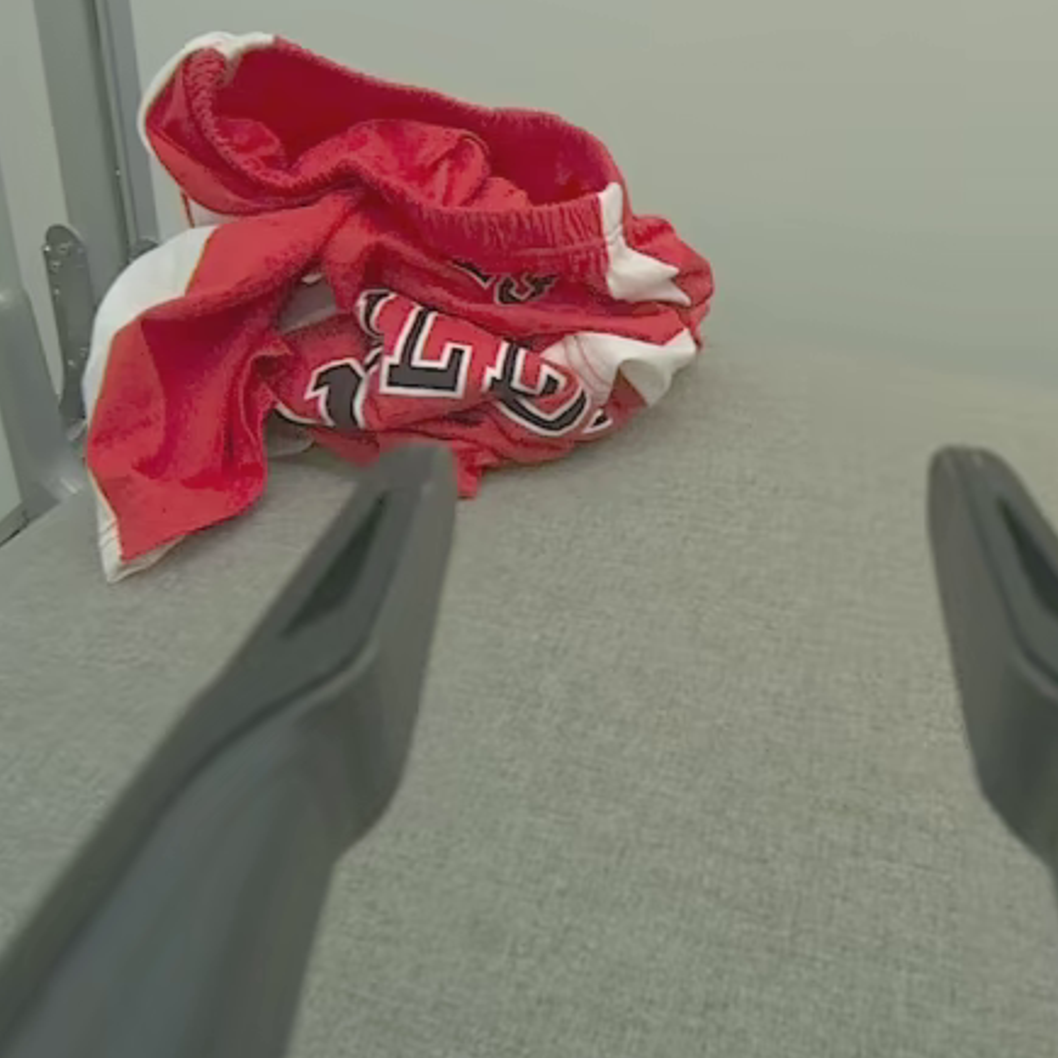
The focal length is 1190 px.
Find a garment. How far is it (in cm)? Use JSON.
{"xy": [429, 290], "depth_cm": 41.4}
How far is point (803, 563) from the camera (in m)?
0.367
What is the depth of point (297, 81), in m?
0.439
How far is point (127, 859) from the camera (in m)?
0.065
